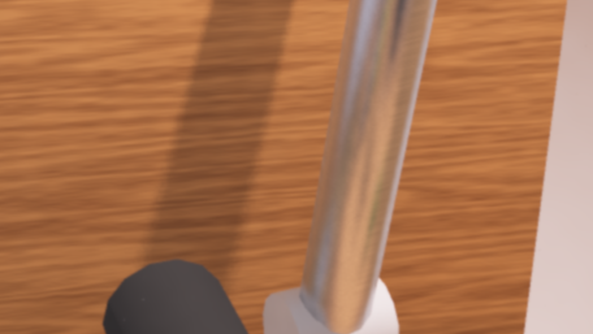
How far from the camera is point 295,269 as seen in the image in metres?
1.439

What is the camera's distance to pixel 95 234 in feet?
4.522

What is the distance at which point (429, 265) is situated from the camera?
146.8 cm

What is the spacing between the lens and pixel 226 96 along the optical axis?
1341mm

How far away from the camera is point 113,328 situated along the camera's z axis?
87.9cm

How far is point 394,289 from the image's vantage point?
57.95 inches

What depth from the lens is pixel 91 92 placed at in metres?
1.314

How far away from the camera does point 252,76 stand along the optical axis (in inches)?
52.64
